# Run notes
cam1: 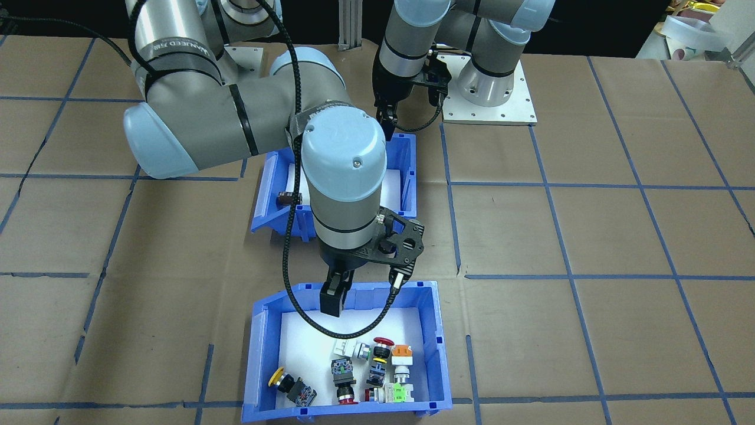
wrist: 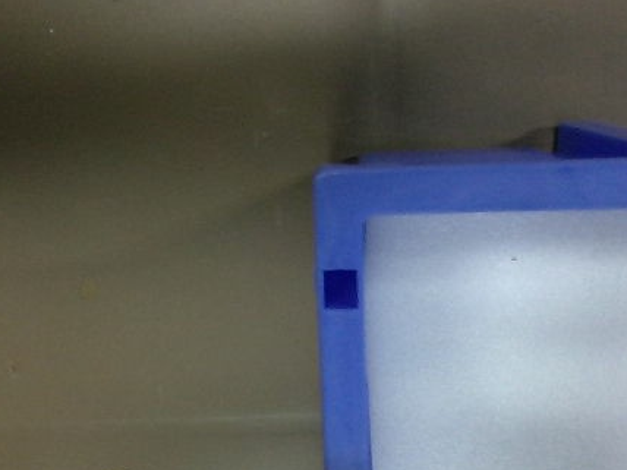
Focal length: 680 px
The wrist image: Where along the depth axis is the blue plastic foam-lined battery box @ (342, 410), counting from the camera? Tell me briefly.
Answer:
Roughly 17.7 centimetres.
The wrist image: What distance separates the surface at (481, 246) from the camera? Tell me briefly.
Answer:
The surface at (481, 246) sits about 29.3 centimetres away.
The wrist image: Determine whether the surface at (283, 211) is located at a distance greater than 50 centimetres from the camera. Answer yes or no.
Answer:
No.
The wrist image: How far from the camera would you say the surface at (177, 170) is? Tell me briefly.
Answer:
Its depth is about 30.2 centimetres.
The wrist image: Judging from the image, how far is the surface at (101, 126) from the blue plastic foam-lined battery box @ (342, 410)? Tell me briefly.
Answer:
roughly 18.4 centimetres
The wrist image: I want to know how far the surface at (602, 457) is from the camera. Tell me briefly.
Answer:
It's about 31.2 centimetres away.
